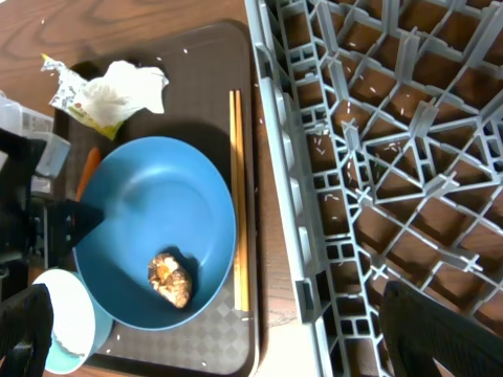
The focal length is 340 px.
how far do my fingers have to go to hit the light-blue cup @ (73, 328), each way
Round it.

19 cm left; 27 cm down; 24 cm forward

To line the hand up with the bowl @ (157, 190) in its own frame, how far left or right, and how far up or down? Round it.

8 cm left; 10 cm down

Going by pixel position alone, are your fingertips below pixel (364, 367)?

No

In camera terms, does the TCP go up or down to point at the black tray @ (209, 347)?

Down

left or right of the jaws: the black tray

Left

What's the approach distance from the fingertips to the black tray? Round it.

19 cm

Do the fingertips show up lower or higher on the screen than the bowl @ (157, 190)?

Lower

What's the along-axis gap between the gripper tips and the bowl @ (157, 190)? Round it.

30 cm

